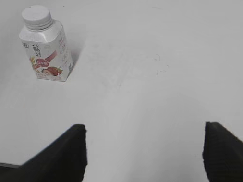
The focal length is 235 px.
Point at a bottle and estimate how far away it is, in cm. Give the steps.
Pixel: (46, 50)
Opposite edges: (32, 6), (57, 80)
Apparent span = sqrt((57 - 32)^2 + (80 - 6)^2) = 78 px
True span ≈ 12.9 cm
Distance from the camera = focal length * true span / apparent span = 235 * 12.9 / 78 = 38.9 cm
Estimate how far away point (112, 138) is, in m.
0.372
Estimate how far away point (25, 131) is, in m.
0.372
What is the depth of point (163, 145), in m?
0.370
